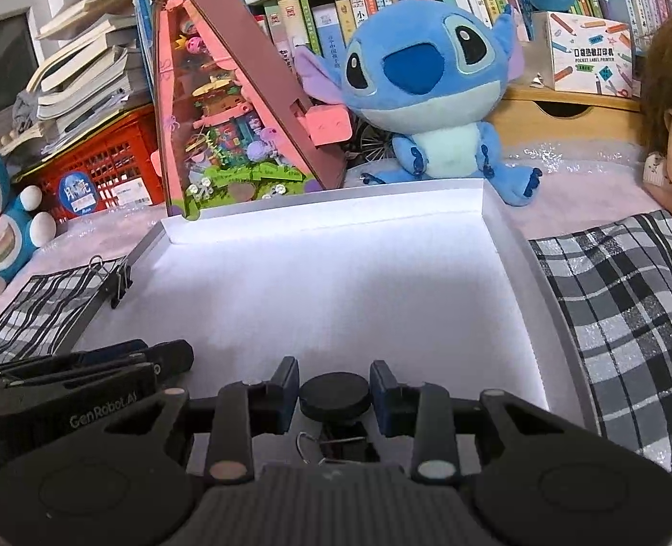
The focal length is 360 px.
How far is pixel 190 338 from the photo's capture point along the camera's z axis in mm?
218

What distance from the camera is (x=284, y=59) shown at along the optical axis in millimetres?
335

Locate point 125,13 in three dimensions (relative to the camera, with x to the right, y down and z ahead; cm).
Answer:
(-28.4, -35.7, 32.5)

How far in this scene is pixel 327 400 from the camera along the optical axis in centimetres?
13.8

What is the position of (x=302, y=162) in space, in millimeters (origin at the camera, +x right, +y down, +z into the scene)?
(-29, -97, 303)

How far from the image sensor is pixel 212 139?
316 mm

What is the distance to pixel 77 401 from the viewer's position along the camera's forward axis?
8.6 centimetres

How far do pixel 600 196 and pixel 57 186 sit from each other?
74.1 cm

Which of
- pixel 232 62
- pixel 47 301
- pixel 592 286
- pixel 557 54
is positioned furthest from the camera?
pixel 47 301

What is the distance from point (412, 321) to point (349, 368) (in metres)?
0.045

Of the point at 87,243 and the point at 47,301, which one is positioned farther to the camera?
the point at 87,243

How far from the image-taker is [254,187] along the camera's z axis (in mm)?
329

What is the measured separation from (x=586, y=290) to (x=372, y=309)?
0.139m

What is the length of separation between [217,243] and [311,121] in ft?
0.459

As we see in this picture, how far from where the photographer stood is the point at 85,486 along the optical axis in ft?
0.135

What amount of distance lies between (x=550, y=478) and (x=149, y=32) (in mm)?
499

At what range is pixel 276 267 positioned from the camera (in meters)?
0.261

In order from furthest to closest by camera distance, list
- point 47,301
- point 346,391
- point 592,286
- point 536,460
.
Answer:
point 47,301 > point 592,286 > point 346,391 > point 536,460

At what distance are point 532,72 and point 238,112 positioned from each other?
324mm

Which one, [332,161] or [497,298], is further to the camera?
[332,161]

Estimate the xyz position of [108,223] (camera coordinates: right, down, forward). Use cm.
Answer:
(-31.7, -7.1, 42.5)

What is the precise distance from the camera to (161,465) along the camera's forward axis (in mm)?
51

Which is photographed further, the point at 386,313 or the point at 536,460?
the point at 386,313
